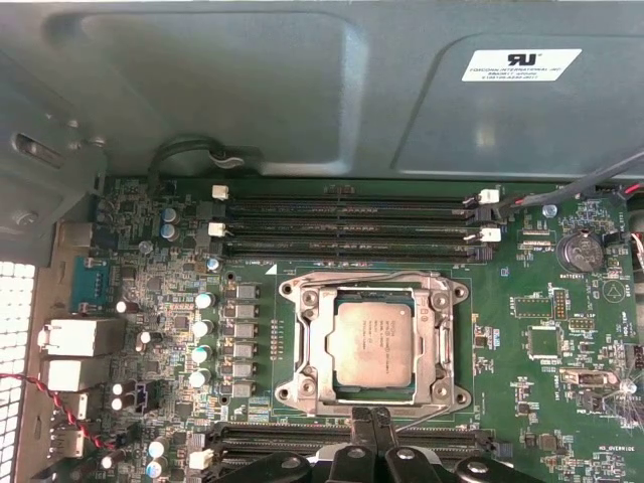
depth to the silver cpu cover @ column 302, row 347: 21.3 cm.
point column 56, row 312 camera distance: 20.2 cm.
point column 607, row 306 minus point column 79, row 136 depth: 4.2 cm.
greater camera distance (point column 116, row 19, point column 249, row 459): Point column 249, row 459.
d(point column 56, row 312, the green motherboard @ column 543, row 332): 25.5 cm.
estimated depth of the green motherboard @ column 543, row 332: 21.4 cm.
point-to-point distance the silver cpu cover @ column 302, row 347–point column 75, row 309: 12.4 cm.
